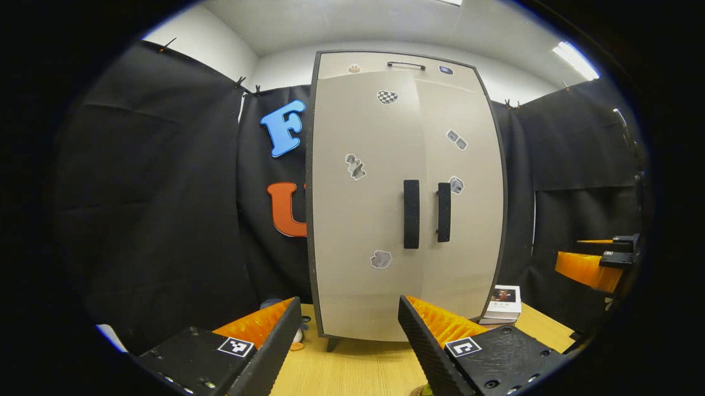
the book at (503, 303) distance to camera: 49 cm.
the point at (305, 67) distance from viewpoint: 106 cm.
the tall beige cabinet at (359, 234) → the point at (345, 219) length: 5 cm.
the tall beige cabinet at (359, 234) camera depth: 42 cm.
